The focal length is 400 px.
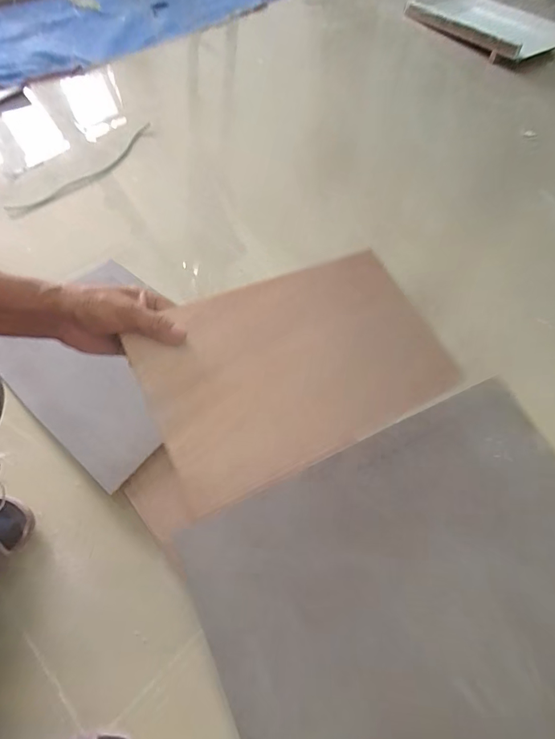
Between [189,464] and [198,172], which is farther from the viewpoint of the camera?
[198,172]

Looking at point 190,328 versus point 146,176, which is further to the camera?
point 146,176

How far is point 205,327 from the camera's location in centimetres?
42.0

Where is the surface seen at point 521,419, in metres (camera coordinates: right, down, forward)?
(0.362, 0.075, 0.594)

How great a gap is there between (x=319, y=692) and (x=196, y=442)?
1.066ft

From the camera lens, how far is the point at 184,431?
0.369 metres

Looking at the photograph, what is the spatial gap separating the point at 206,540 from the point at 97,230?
2.351 ft

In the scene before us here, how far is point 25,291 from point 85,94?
1.053 m

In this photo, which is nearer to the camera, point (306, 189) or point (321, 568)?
point (321, 568)

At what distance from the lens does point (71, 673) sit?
454 mm

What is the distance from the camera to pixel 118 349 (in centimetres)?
42.2

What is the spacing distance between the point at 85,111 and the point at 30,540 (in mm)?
1154

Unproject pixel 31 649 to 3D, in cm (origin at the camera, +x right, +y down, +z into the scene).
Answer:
(-28.4, 32.4, 46.2)

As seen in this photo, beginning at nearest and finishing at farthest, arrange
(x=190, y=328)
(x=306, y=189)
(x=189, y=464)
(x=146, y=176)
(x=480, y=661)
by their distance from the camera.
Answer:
(x=189, y=464) → (x=190, y=328) → (x=480, y=661) → (x=146, y=176) → (x=306, y=189)

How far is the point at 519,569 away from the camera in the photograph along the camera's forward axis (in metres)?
0.499

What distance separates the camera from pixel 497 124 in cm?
100.3

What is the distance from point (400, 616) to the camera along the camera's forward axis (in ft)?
1.576

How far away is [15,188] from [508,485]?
1.063 m

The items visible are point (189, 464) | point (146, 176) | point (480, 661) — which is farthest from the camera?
point (146, 176)

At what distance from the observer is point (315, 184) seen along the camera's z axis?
1.103m

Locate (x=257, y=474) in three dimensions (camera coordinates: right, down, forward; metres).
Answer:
(-0.018, 0.095, 0.363)

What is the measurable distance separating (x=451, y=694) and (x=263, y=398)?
1.297 feet

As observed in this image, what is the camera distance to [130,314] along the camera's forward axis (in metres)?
0.387
